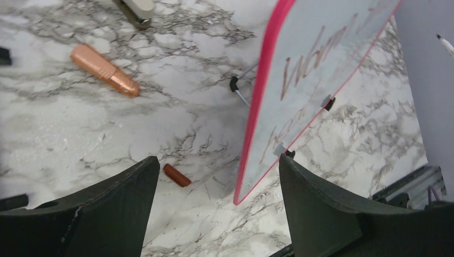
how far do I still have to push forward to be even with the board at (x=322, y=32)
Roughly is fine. Something like 0.07 meters.
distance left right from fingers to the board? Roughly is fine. Estimate: 0.07 meters right.
